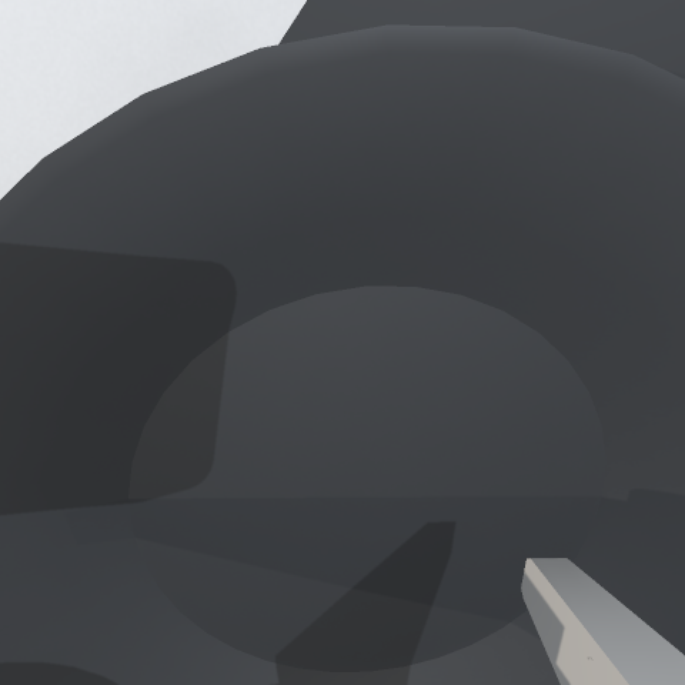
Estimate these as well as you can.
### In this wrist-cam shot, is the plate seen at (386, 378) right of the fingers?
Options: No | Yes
Yes

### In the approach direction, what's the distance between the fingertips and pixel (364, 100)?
0.007 m

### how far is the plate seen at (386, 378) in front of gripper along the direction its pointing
0.024 m

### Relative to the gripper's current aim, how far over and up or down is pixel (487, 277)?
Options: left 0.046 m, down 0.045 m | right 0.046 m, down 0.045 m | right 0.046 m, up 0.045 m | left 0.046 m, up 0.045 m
right 0.046 m, up 0.045 m

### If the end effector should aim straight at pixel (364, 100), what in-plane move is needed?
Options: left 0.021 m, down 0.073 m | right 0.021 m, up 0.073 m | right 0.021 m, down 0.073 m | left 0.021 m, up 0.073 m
right 0.021 m, up 0.073 m

